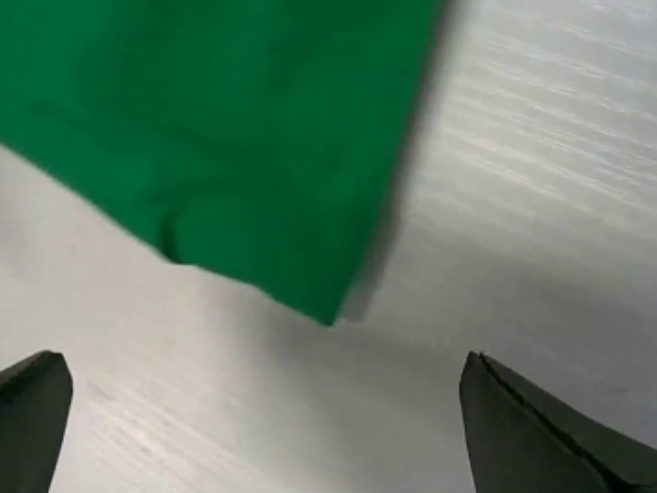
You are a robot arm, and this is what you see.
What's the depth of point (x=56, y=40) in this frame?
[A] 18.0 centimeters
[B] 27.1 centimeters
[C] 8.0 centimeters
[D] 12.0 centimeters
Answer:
A
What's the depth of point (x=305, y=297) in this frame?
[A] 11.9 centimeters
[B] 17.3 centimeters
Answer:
B
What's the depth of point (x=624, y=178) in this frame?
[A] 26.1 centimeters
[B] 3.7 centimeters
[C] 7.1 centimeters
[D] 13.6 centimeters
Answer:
D
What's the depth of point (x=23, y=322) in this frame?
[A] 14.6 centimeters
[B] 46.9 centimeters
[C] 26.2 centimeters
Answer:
C
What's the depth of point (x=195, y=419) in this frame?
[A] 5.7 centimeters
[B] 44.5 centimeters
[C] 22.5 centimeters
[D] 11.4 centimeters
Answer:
C
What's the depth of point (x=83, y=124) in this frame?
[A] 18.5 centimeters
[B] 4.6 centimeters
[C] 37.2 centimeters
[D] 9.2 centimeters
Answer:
A
